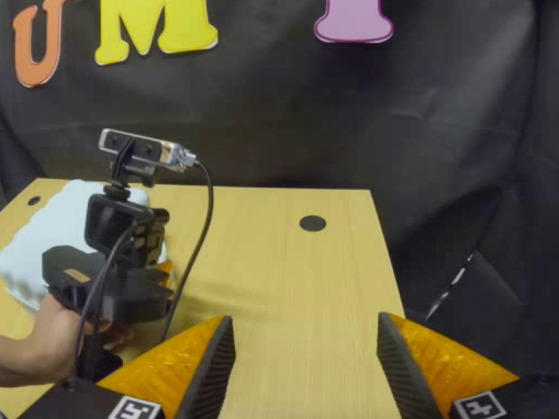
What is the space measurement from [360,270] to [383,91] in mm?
466

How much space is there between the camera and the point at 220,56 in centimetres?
77.2

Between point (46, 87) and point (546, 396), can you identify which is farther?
point (46, 87)

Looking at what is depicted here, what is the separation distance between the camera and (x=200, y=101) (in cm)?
84.4

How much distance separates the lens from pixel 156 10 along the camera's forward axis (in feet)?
2.334

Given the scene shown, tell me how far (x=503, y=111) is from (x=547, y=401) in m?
0.925

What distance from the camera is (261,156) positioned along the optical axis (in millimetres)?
914

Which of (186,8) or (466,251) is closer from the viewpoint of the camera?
(186,8)

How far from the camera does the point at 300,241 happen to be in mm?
764

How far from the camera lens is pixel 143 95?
845mm

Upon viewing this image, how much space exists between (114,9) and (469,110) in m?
0.936

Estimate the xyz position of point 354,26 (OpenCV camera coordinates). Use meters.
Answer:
(0.160, -0.460, 0.693)

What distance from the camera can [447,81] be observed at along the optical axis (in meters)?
0.740

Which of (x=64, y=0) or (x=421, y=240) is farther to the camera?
(x=421, y=240)

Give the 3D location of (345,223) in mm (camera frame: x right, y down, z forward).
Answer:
(151, 35, 816)

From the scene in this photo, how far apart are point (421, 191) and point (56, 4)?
1166 millimetres

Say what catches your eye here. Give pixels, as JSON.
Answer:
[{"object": "suitcase", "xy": [26, 257]}, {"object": "cable", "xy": [201, 238]}]

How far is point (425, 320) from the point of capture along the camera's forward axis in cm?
121.3
